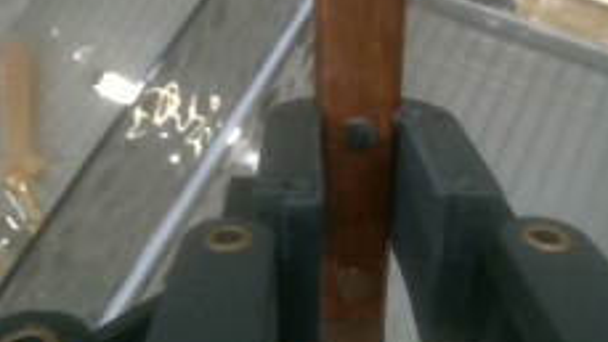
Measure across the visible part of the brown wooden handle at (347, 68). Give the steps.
Real size ≈ 1.2 cm
Edge pixels: (317, 68), (402, 68)
Apparent size = 402 - 317 = 85 px
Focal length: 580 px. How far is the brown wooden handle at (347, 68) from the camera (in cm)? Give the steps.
Depth = focal length × real size / apparent size = 580 × 1.2 / 85 = 8.2 cm
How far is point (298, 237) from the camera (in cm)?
7.0
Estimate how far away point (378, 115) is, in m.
0.082
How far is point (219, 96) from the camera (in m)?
0.264
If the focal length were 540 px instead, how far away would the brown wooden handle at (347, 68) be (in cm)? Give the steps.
Depth = focal length × real size / apparent size = 540 × 1.2 / 85 = 7.6 cm
